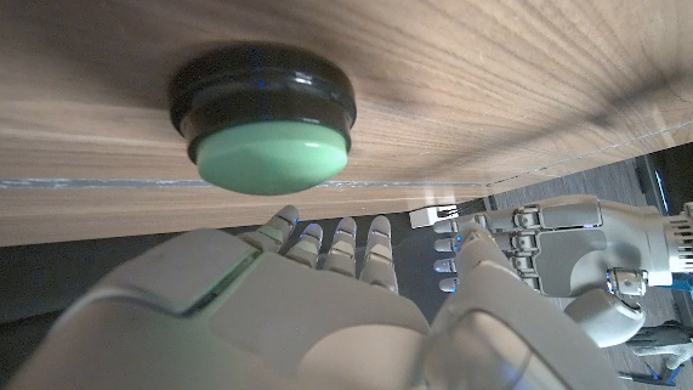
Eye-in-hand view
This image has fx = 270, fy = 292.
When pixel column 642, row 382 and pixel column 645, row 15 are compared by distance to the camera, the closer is pixel column 645, row 15.
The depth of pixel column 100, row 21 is 8.8 cm.
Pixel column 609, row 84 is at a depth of 18.1 cm.
